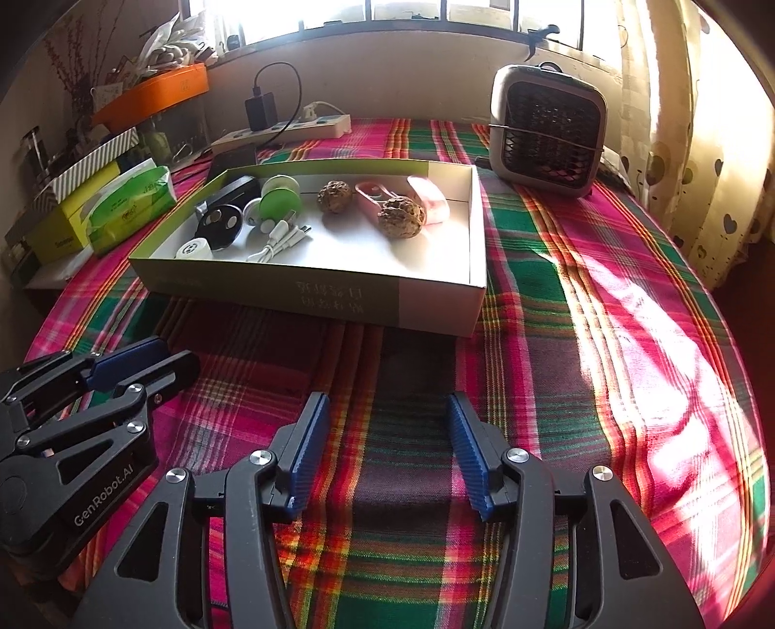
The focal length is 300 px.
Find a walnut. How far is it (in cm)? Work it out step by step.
Position in the image: (402, 217)
Endpoints: (383, 207), (420, 230)
Size in the image = √((420 - 383)² + (230 - 207)²) = 44 px
Physical size ≈ 2.9 cm
Depth = focal length · physical size / size in the image = 300 · 2.9 / 44 = 19.8 cm
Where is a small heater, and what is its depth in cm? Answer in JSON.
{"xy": [547, 123], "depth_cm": 20.1}
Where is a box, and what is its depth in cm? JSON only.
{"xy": [426, 282], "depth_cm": 12.6}
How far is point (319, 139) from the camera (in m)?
0.390
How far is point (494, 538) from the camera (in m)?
0.088
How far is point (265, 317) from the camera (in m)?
0.163
